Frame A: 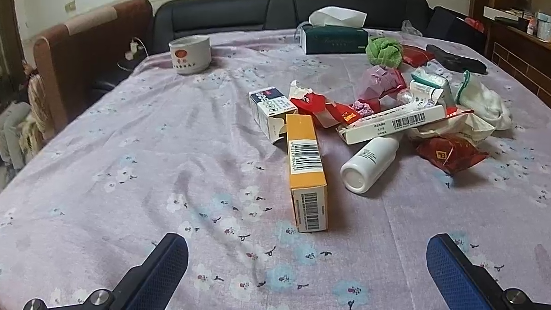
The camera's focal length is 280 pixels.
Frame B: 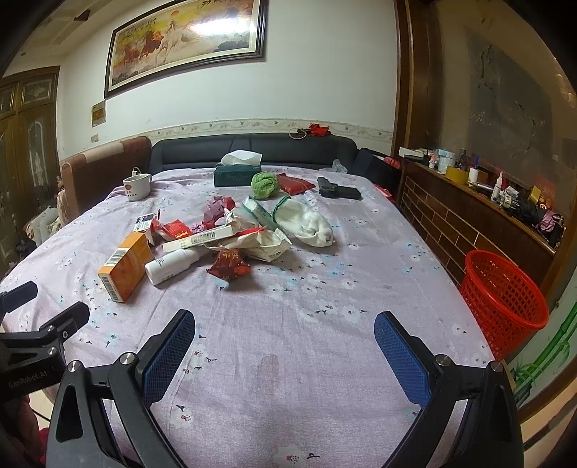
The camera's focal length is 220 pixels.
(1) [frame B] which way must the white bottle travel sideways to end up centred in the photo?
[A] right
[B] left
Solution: [A] right
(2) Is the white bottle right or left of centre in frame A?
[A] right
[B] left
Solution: [A] right
